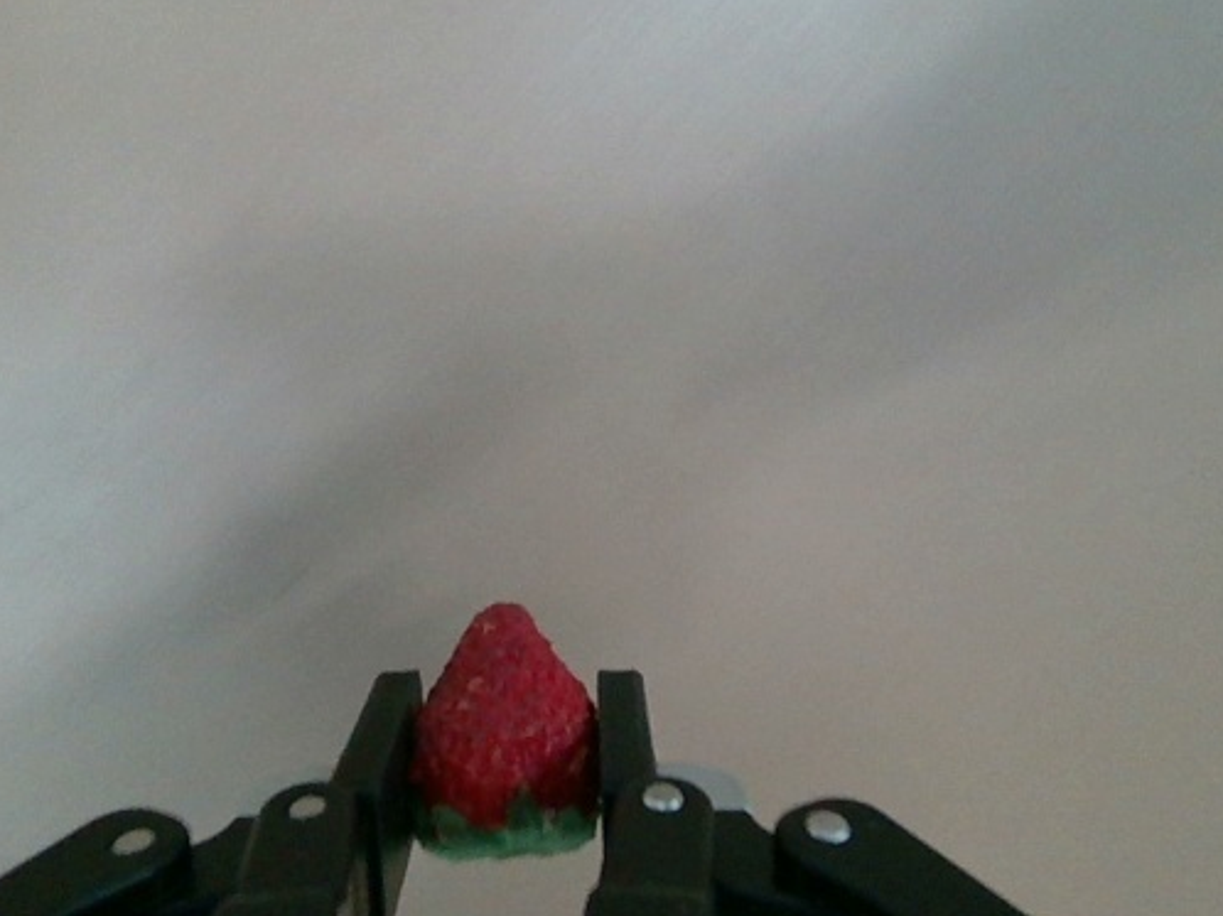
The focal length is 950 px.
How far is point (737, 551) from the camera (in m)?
0.264
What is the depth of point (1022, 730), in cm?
27.6
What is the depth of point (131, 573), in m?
0.265
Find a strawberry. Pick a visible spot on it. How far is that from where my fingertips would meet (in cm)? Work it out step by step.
Where the fingertips would meet: at (508, 718), depth ~ 16.4 cm
Strawberry: at (507, 723), depth ~ 13.6 cm
Forward = object depth - fingertip depth = 13.6 - 16.4 = -2.8 cm
Right of the fingertips ~ 0.2 cm
Down from the fingertips ~ -0.9 cm
Total distance = sqrt(forward**2 + right**2 + down**2) = sqrt((-2.8)**2 + 0.2**2 + (-0.9)**2) = 2.9 cm
